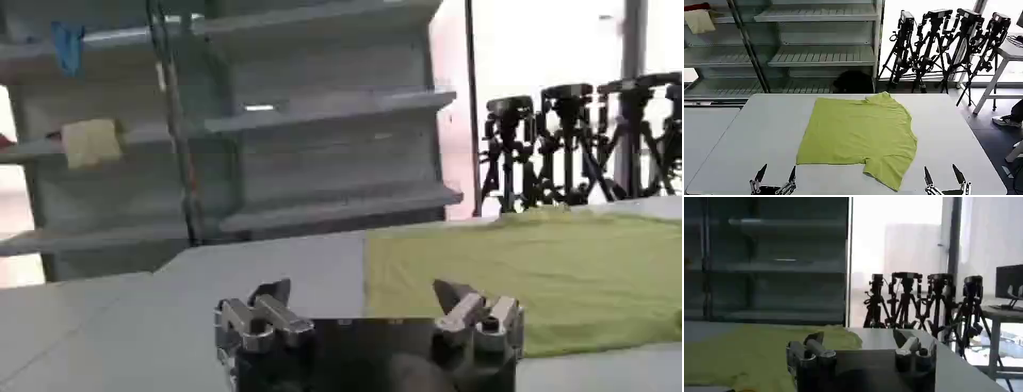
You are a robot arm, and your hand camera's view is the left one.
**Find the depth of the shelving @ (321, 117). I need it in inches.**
It's roughly 47.8 in from the lens.

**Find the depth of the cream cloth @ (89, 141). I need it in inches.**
It's roughly 48.5 in from the lens.

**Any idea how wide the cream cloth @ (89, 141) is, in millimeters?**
199 mm

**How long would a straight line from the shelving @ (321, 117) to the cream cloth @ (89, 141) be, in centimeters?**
Close to 82.3 cm.

